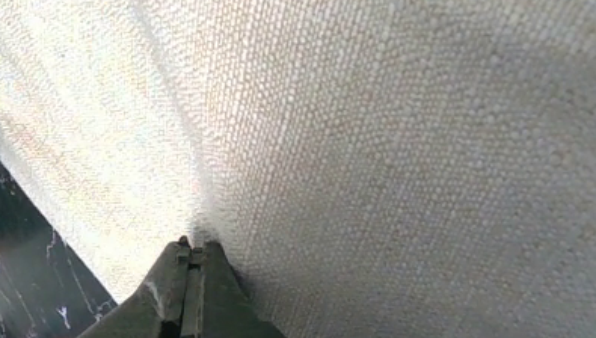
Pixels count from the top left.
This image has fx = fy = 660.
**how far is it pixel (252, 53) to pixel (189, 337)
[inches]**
roughly 2 inches

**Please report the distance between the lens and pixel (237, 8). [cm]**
roughly 10 centimetres

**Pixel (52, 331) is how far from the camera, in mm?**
roughly 291 millimetres

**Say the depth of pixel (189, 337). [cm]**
roughly 9 centimetres

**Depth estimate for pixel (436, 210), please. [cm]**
roughly 9 centimetres

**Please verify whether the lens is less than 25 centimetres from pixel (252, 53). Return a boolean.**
true

